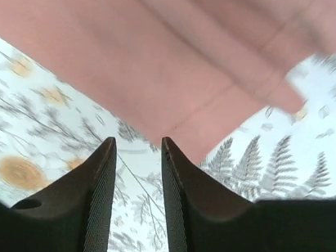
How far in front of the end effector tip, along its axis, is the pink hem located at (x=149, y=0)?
~70 millimetres
